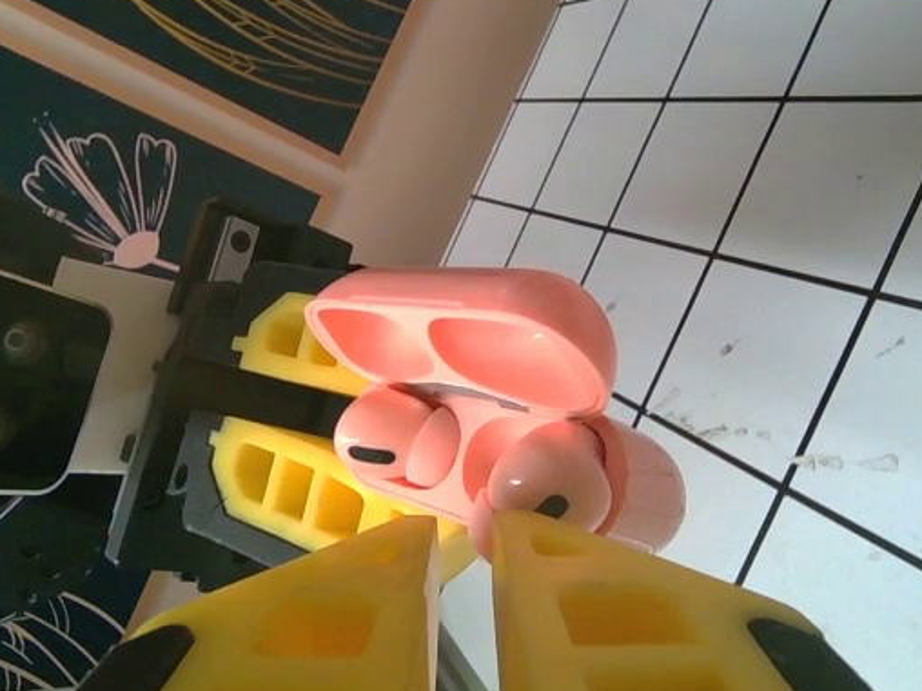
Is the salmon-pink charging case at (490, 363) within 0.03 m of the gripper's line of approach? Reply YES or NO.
YES.
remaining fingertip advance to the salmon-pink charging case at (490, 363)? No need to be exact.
2 cm.
